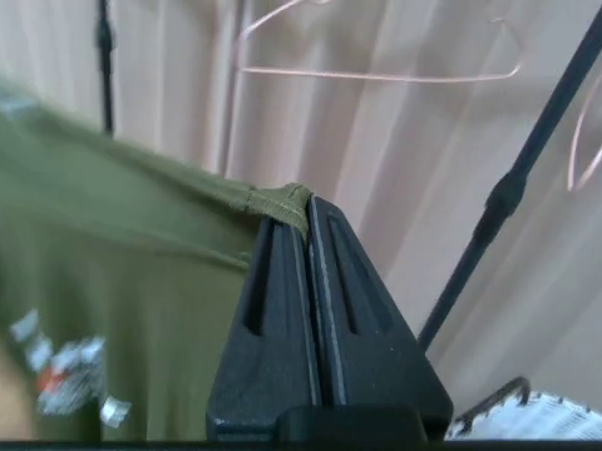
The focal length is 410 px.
Could you estimate how far the spot at pixel column 73, row 35 is from the camera? -> 95.8 cm
Could you estimate how far the spot at pixel column 575, row 288 is from the camera? -> 81.7 cm
Could you estimate how far the spot at pixel column 312, row 138 is from the camera? -> 84.0 cm
